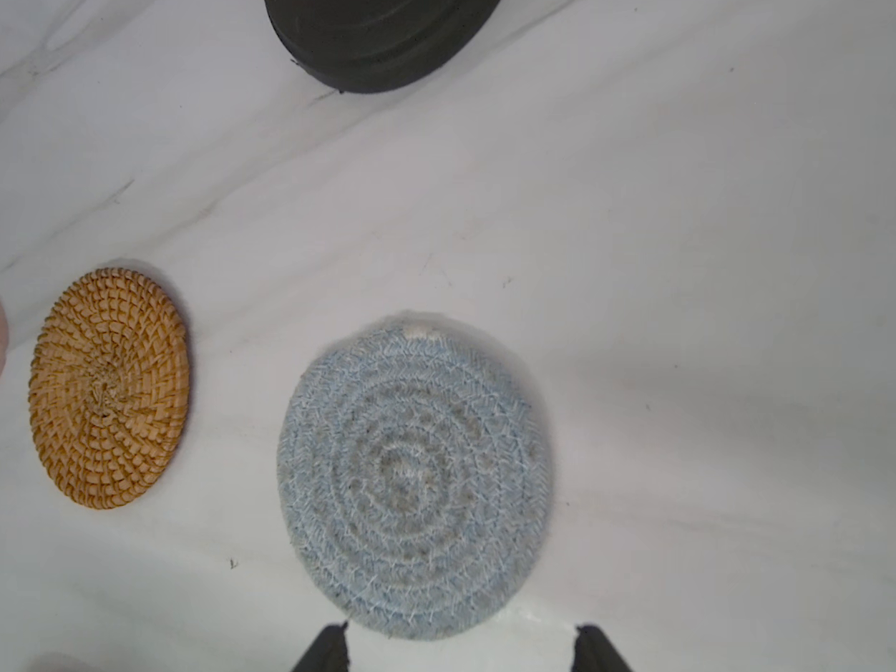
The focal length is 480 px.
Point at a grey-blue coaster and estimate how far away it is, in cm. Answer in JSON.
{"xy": [415, 459], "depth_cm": 17.2}
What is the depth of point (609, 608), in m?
0.15
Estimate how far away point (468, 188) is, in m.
0.18
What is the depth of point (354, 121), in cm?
19.4
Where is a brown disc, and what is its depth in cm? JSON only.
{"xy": [110, 361], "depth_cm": 22.8}
